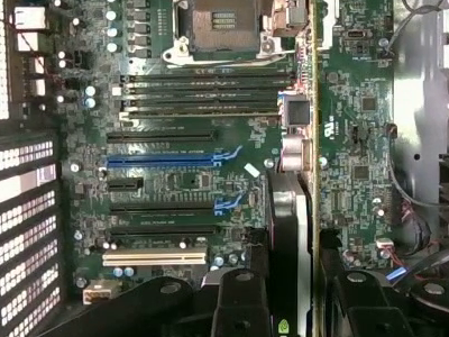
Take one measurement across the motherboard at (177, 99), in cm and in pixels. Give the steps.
Real span: about 28.3 cm
Edge pixels: (56, 104), (391, 91)
Apparent span = sqrt((391 - 56)^2 + (104 - 91)^2) = 335 px
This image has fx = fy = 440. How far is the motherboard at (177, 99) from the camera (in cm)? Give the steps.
Depth = focal length * real span / apparent span = 440 * 28.3 / 335 = 37.2 cm
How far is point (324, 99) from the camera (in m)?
0.377
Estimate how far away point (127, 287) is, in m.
0.379
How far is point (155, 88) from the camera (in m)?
0.371
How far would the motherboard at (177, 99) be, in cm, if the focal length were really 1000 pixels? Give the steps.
Depth = focal length * real span / apparent span = 1000 * 28.3 / 335 = 84.5 cm
